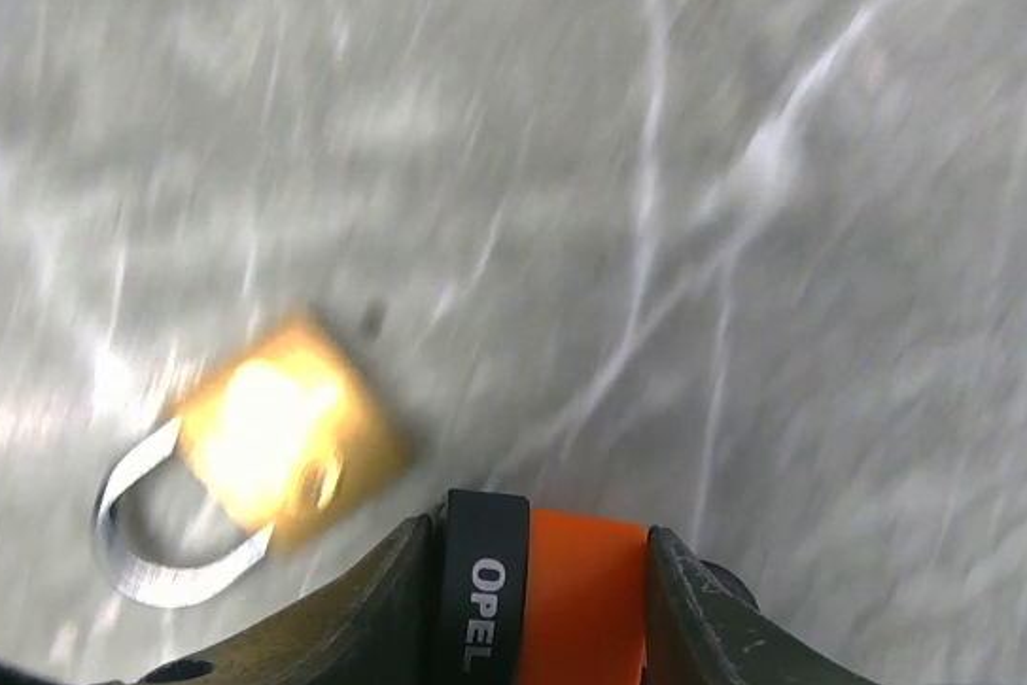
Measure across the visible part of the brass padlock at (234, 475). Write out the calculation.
True size: about 3.4 cm
Edges: (180, 399), (288, 550)
Apparent size = sqrt((288 - 180)^2 + (550 - 399)^2) = 186 px
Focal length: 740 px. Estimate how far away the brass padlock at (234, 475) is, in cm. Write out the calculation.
Depth = focal length * true size / apparent size = 740 * 3.4 / 186 = 13.5 cm
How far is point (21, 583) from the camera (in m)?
0.143
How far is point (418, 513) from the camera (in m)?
0.155
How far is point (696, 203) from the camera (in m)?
0.158
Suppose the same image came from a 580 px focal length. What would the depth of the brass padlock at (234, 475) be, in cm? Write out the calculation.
Depth = focal length * true size / apparent size = 580 * 3.4 / 186 = 10.6 cm
